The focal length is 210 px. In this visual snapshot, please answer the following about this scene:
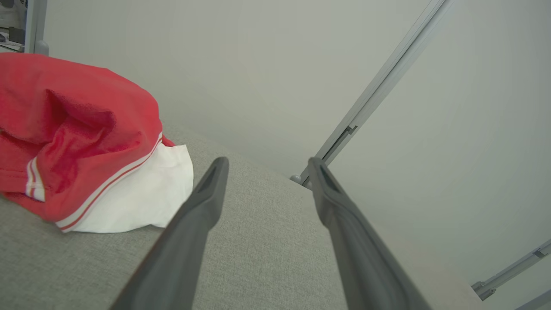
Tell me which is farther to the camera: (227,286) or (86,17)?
(86,17)

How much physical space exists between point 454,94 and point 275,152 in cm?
59.1

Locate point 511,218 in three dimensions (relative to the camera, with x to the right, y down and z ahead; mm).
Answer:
(958, 278, 808)

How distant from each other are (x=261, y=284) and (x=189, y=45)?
0.64 m

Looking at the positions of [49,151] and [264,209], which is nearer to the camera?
[49,151]

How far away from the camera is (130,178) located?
23.6cm

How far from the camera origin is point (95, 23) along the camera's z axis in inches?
23.58

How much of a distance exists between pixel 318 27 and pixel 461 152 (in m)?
0.64

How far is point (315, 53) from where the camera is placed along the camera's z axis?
60.8 cm

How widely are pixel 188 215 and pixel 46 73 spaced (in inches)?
8.90

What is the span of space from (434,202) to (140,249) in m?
0.96

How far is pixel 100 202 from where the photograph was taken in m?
0.20

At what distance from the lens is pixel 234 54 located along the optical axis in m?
0.62

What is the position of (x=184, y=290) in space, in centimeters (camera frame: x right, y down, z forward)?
(-2.6, 4.0, 6.0)

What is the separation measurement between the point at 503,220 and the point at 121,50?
1.53m

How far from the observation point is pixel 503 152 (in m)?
0.69

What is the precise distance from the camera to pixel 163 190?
0.24 metres

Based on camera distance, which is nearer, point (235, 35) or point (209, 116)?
point (235, 35)

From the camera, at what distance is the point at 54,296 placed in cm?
14.3

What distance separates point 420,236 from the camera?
0.87 metres

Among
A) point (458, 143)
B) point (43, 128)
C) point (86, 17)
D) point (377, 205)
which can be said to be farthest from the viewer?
point (377, 205)

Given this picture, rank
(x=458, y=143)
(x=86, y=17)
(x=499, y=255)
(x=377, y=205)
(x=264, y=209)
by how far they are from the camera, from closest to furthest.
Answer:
1. (x=264, y=209)
2. (x=86, y=17)
3. (x=458, y=143)
4. (x=377, y=205)
5. (x=499, y=255)

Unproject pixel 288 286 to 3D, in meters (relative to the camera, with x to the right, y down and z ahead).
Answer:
(0.015, 0.160, 0.245)
